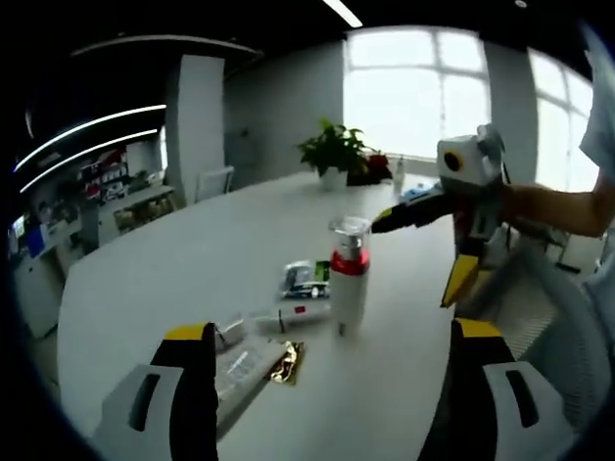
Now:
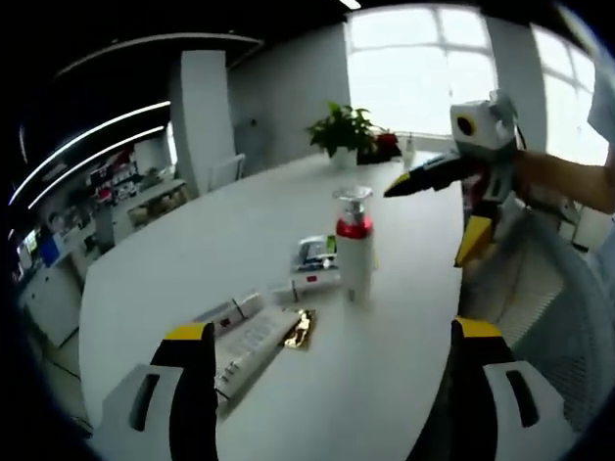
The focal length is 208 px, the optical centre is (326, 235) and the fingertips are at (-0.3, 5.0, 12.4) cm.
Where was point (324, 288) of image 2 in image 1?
[313, 320]
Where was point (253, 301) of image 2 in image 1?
[237, 329]
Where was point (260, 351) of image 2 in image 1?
[244, 384]
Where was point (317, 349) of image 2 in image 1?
[305, 384]
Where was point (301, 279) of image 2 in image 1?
[288, 309]
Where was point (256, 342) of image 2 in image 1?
[240, 375]
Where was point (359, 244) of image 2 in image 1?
[355, 280]
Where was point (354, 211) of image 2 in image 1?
[351, 246]
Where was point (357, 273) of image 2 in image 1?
[350, 308]
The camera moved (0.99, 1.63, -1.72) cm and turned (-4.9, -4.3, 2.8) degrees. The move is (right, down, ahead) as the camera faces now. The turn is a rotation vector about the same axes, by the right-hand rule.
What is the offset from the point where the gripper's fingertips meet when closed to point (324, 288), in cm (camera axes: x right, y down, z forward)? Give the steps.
Match in image 1: (313, 320)
Lens distortion: too large to triangulate
Depth by eye ≈ 32.0 cm
Right of the camera = (x - centre x) × depth / focal length = (324 - 326) × 32.0 / 208 = -0.3 cm
Down from the camera = (y - centre y) × depth / focal length = (288 - 235) × 32.0 / 208 = 8.2 cm
Offset = (right, down, depth) - fingertips = (-0.3, 8.2, 32.0) - (-0.3, 5.0, 12.4) = (0.0, 3.2, 19.6) cm
Is that point where the fingertips would close? no
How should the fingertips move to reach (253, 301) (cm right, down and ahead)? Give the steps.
Match in image 1: (237, 329)
Lens distortion: too large to triangulate
Depth by eye ≈ 28.7 cm
Right of the camera ≈ -11.1 cm
Down from the camera ≈ 10.0 cm
Offset = (right, down, depth) - fingertips = (-11.1, 10.0, 28.7) - (-0.3, 5.0, 12.4) = (-10.8, 5.0, 16.3) cm
Is that point where the fingertips would close? no
